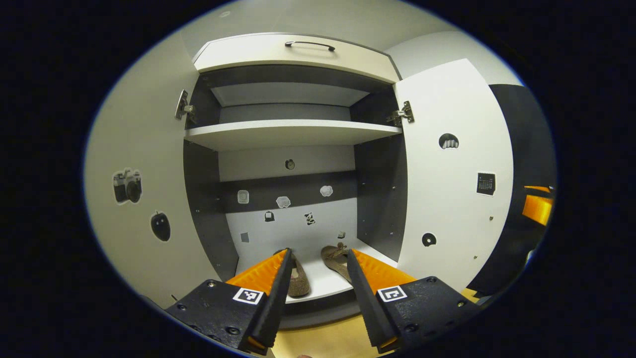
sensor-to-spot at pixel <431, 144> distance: 0.248 m
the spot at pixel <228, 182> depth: 0.455 m
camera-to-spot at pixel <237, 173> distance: 0.464 m
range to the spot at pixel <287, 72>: 0.263 m
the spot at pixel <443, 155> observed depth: 0.225 m
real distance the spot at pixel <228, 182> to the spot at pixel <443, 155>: 0.573 m
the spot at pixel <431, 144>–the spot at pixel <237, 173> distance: 0.530 m
